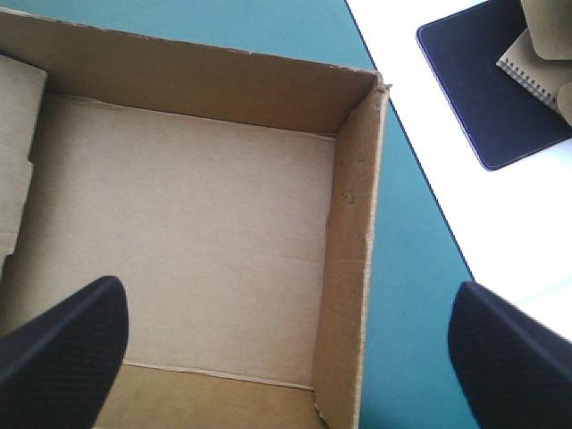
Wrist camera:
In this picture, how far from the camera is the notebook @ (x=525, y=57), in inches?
Maybe 14.9 in.

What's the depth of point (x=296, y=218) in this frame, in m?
It's roughly 0.339 m from the lens.

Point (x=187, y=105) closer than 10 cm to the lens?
No.

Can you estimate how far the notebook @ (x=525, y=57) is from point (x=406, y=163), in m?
I'd say 0.139 m.

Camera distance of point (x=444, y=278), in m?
Its depth is about 0.345 m.

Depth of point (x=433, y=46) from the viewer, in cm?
That's 38.2 cm.

